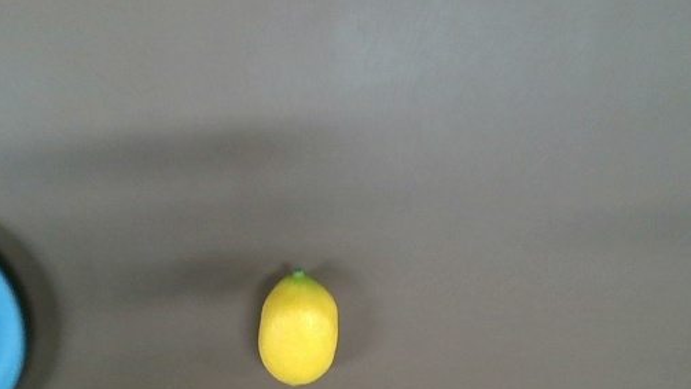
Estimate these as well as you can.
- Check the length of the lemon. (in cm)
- 8 centimetres
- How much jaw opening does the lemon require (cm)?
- 6 centimetres
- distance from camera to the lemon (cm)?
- 38 centimetres
